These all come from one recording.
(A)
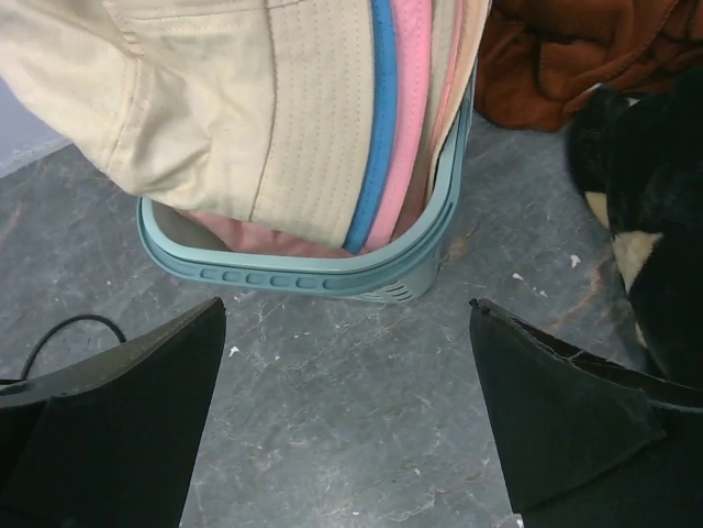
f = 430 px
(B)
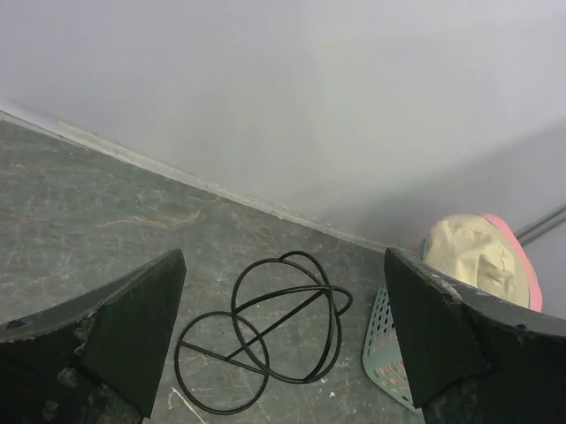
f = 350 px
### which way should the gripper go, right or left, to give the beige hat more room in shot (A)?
right

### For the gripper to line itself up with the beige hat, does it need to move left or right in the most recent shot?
right

